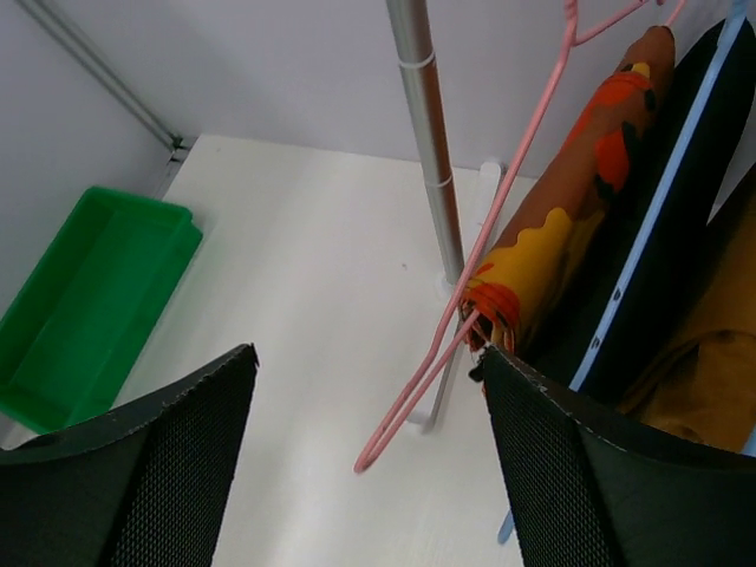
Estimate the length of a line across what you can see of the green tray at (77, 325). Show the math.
Real span: about 37.0 cm
Opposite edges: (23, 423), (145, 199)
Span in pixels = sqrt((145 - 23)^2 + (423 - 199)^2) = 255 px
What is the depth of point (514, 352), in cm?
29.1
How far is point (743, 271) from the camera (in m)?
0.251
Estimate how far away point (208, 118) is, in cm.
79.7
